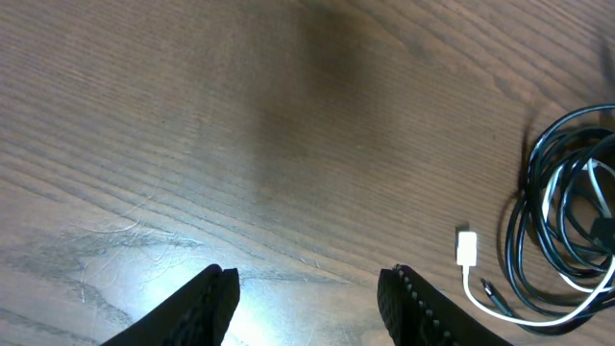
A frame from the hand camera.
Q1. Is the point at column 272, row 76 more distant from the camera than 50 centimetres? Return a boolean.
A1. False

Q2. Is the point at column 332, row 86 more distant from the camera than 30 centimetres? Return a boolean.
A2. False

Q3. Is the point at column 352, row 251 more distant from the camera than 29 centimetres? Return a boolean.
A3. False

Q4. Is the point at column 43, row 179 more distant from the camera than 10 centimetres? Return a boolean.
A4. True

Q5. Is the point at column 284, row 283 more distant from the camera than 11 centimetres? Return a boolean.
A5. True

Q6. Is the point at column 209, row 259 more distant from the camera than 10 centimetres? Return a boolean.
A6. True

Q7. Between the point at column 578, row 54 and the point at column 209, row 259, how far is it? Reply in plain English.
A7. As the crow flies, the point at column 209, row 259 to the point at column 578, row 54 is 35.1 centimetres.

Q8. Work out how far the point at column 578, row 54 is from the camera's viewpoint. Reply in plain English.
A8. The distance from the camera to the point at column 578, row 54 comes out to 27.1 centimetres.

